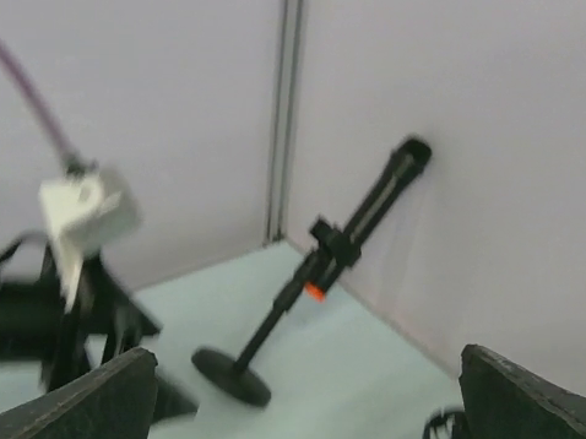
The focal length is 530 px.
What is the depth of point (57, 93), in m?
0.644
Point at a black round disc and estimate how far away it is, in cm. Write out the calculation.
Location: (242, 385)
Edge pixels: (195, 353), (268, 401)
Apparent span = √((268 − 195)² + (401 − 353)²) = 87 px
Actual span ≈ 10.5 cm
Distance = focal length × actual span / apparent span = 530 × 10.5 / 87 = 64.0 cm
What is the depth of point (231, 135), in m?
0.840
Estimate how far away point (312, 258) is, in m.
0.636
